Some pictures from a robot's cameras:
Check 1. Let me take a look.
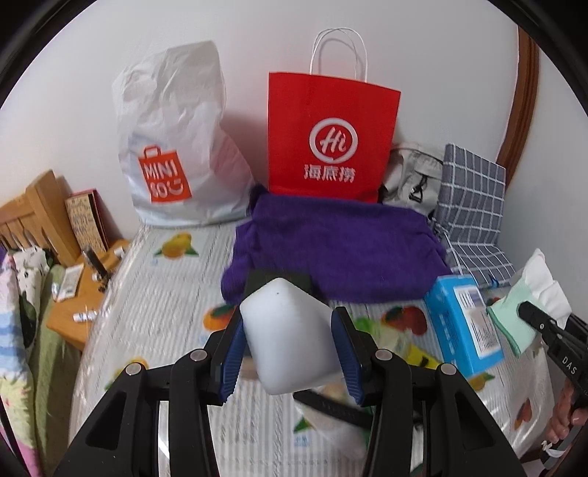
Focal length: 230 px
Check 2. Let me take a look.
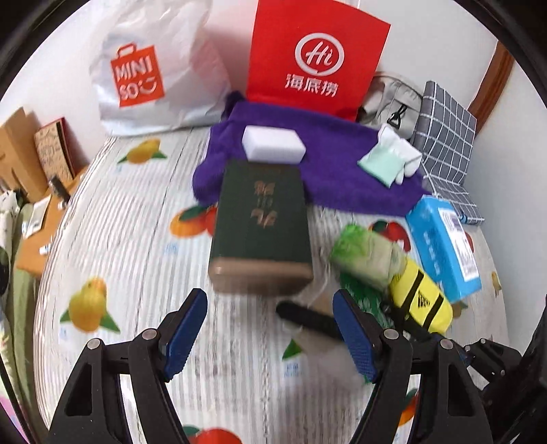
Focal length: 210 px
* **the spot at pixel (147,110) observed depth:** 236 mm
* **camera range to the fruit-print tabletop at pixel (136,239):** 202 mm
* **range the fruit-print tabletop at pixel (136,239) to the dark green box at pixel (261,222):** 148 mm
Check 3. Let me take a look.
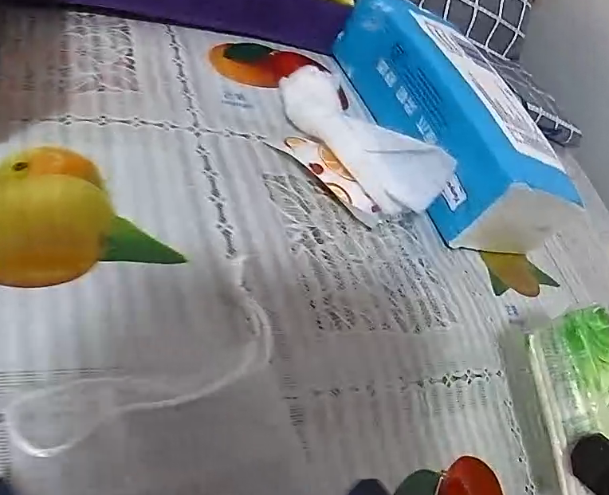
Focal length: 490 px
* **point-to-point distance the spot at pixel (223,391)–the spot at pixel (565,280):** 263 mm
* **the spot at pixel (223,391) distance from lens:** 137 mm
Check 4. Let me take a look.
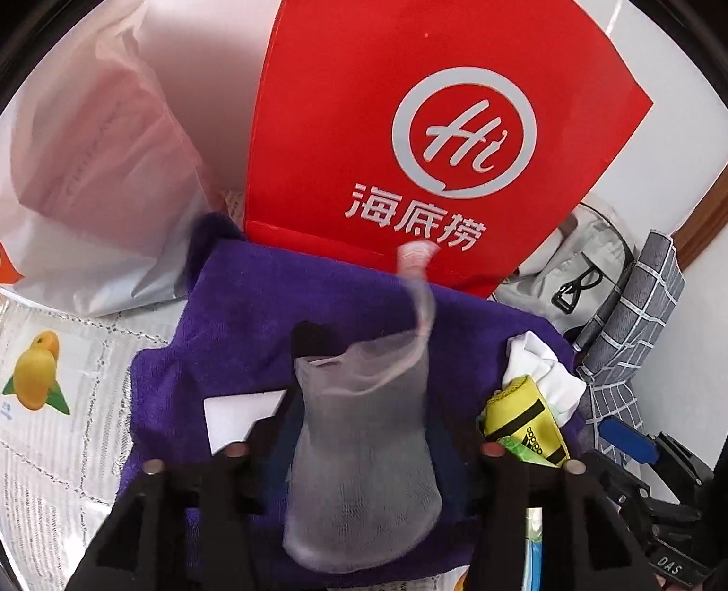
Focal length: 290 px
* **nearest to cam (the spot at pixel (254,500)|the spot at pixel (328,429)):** The spot at pixel (254,500)
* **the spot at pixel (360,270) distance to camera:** 213 mm
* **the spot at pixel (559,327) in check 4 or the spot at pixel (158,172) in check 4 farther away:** The spot at pixel (559,327) in check 4
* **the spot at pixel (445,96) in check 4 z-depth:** 116 mm
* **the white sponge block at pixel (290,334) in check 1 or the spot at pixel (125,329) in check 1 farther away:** The spot at pixel (125,329) in check 1
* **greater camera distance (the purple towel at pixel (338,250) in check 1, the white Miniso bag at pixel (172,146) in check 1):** The purple towel
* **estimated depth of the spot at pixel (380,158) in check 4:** 148 mm
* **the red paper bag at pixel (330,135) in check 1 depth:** 342 mm
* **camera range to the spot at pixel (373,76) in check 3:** 276 mm
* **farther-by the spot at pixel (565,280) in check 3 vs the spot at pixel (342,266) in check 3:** 110 mm
